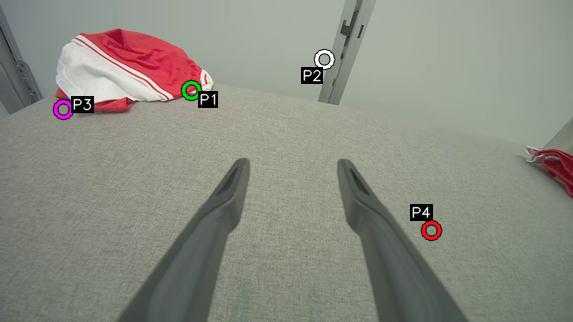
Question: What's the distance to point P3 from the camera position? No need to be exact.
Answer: 0.27 m

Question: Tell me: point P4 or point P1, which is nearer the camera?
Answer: point P4

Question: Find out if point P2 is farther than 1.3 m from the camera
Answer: no

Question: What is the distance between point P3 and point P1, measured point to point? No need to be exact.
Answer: 0.17 m

